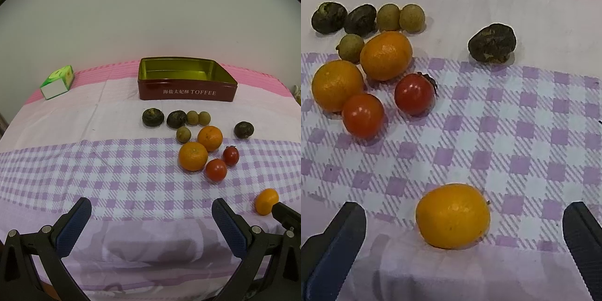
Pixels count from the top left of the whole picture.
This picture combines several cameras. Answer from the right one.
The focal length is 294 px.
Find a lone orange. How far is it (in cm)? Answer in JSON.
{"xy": [454, 215], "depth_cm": 15.2}
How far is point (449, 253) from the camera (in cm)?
16.7
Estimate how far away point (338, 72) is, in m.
0.205
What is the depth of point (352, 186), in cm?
19.2
